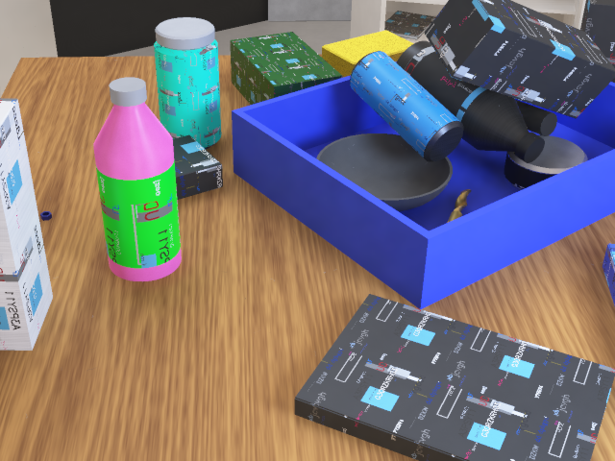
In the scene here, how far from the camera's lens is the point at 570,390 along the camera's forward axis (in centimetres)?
66.8

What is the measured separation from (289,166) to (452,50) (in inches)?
7.96

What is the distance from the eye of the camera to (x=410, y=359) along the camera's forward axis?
27.33 inches

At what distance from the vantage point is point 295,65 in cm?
107.3

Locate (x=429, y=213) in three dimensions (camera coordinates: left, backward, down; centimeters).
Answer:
(-12.5, -90.3, -1.7)

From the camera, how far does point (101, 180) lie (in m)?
0.757

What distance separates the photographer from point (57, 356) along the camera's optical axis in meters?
0.715

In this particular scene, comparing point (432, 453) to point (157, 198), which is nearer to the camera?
point (432, 453)

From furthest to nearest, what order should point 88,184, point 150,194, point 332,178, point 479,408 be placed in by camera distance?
point 88,184
point 332,178
point 150,194
point 479,408

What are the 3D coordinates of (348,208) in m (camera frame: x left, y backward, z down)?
(-0.038, -0.814, -0.020)

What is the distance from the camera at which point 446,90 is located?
37.54 inches

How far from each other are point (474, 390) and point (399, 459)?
8.3 centimetres

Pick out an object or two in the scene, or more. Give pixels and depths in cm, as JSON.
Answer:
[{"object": "bowl", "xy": [387, 169], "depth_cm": 96.5}, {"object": "box", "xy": [520, 54], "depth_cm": 88.7}]

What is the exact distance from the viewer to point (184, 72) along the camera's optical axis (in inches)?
37.42

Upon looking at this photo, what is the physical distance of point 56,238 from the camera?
0.857m

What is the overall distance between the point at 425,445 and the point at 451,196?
37.1 centimetres

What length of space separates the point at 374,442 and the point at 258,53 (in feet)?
1.992

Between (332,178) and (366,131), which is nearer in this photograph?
(332,178)
